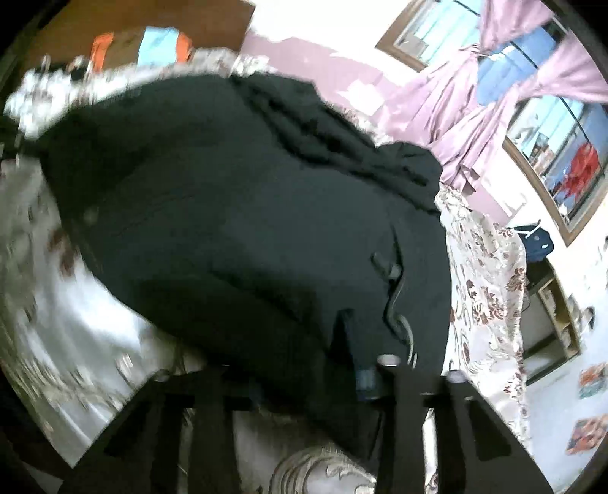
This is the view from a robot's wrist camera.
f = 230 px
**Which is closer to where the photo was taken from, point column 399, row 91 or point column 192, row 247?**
point column 192, row 247

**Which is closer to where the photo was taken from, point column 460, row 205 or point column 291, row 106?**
point column 291, row 106

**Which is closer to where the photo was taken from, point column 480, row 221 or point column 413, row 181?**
point column 413, row 181

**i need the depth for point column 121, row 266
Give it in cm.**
11.0cm

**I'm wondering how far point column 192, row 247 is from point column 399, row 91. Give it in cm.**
134.6cm

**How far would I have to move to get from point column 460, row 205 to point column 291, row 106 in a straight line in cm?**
103.7cm

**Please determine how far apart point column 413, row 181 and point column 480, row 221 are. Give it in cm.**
98.0cm

